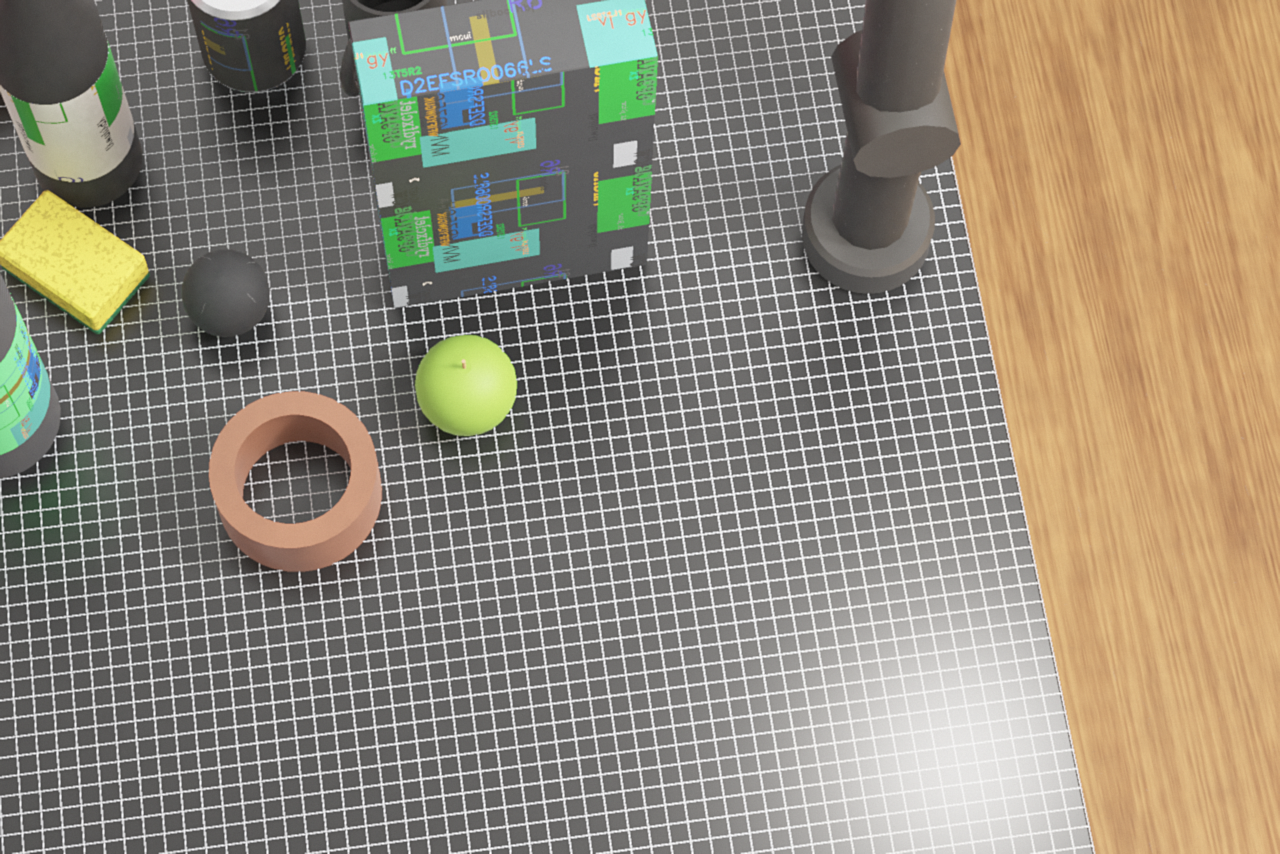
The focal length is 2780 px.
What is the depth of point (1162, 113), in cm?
295.1
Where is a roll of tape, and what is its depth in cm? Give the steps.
Position in the image: (271, 432)
Opposite edges: (270, 396), (322, 567)
Size in the image = √((322 − 270)² + (567 − 396)²) = 179 px
True size ≈ 11.7 cm
Distance from the camera = focal length × true size ÷ size in the image = 2780 × 11.7 ÷ 179 = 181.7 cm
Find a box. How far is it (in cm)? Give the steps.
Position in the image: (508, 141)
Opposite edges: (370, 165), (654, 118)
Size in the image = √((654 − 370)² + (165 − 118)²) = 288 px
True size ≈ 17.6 cm
Distance from the camera = focal length × true size ÷ size in the image = 2780 × 17.6 ÷ 288 = 169.9 cm
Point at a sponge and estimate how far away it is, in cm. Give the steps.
Position in the image: (72, 262)
Opposite edges: (16, 222), (128, 300)
Size in the image = √((128 − 16)² + (300 − 222)²) = 136 px
True size ≈ 9.2 cm
Distance from the camera = focal length × true size ÷ size in the image = 2780 × 9.2 ÷ 136 = 188.1 cm
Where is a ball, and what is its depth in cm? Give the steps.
Position in the image: (225, 292)
Opposite edges: (181, 293), (269, 293)
Size in the image = 269 − 181 = 88 px
True size ≈ 5.8 cm
Distance from the camera = focal length × true size ÷ size in the image = 2780 × 5.8 ÷ 88 = 183.2 cm
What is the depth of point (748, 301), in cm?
190.8
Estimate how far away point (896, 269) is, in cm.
188.3
